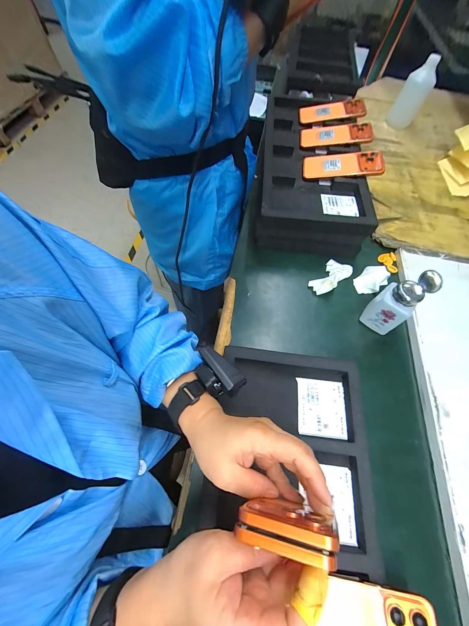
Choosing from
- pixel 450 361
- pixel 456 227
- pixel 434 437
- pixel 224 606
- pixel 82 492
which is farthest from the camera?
pixel 456 227

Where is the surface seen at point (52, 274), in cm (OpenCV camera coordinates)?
(-16.3, -3.5, 21.3)

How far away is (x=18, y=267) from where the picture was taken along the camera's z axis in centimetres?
19.1

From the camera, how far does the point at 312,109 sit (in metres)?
0.65

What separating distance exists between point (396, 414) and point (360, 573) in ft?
0.65

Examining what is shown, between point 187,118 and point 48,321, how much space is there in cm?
23.9

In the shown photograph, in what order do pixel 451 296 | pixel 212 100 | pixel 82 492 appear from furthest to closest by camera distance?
pixel 451 296
pixel 212 100
pixel 82 492

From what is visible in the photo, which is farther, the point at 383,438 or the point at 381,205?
the point at 381,205

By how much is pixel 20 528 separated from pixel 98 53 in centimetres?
36.5

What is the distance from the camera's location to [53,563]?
0.19 metres

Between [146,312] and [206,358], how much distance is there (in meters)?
0.10

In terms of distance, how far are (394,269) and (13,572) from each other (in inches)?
26.18

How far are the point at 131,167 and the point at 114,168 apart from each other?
41 millimetres

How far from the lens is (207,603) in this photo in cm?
17.2

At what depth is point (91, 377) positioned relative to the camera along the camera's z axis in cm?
23.7

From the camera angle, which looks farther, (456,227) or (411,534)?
(456,227)

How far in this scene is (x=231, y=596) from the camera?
17.4cm

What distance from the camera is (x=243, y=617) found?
0.536ft

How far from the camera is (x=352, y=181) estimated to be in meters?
0.50

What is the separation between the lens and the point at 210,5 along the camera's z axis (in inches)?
7.90

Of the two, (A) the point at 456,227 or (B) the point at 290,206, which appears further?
(A) the point at 456,227

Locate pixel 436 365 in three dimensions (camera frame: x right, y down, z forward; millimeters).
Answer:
(341, 88, 400)

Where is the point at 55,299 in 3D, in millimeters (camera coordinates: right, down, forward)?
(-159, -12, 211)
